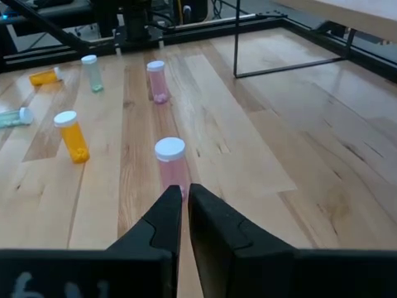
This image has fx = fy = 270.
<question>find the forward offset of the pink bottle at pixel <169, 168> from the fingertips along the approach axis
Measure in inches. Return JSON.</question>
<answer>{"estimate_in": 4.6}</answer>
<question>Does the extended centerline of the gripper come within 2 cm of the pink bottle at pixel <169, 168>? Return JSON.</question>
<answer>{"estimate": false}</answer>
